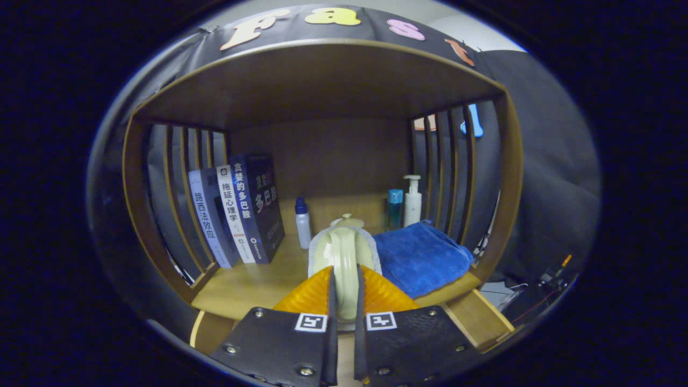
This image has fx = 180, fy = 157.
So how far away from us is point (213, 151) in this picture?
A. 109.6 cm
B. 59.0 cm
C. 203.4 cm
D. 31.8 cm
=> D
Report the depth value at the wooden counter @ (242, 287).
A. 182.3 cm
B. 94.1 cm
C. 48.6 cm
D. 25.1 cm
=> D
what depth is point (414, 83) at
A. 41.7 cm
B. 19.5 cm
C. 4.3 cm
D. 9.1 cm
=> B
i need the depth for the dark blue cap @ (301, 208)
A. 16.2 cm
B. 59.7 cm
C. 38.6 cm
D. 25.0 cm
=> C
